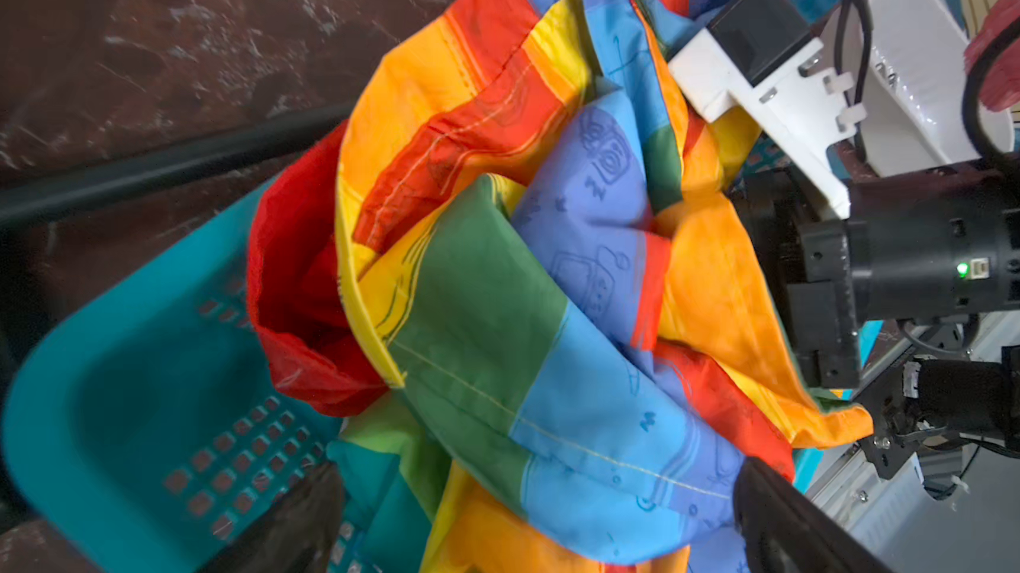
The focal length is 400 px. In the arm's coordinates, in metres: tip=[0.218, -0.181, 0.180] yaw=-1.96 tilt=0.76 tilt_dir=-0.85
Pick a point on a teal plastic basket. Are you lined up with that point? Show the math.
Teal plastic basket: at (155, 439)
Where the gripper would land if lowered vertically: (515, 455)
Offset right in the image ≈ -0.103 m
Offset up in the image ≈ -0.001 m
Image right, in the arm's axes = (cos(yaw), sin(yaw)) = (cos(-1.96), sin(-1.96)) = (-0.379, -0.925)
Image up, in the arm's axes = (-sin(yaw), cos(yaw)) = (0.925, -0.379)
Move = offset right × image right + offset up × image up = -0.103 × (-0.379, -0.925) + (-0.001) × (0.925, -0.379) = (0.038, 0.096) m
New position = tip + move = (0.218, -0.181) + (0.038, 0.096) = (0.256, -0.085) m
Length of the move = √(0.038² + 0.096²) = 0.103 m
Lined up (within 0.02 m)? 0.103 ≥ 0.02, so no
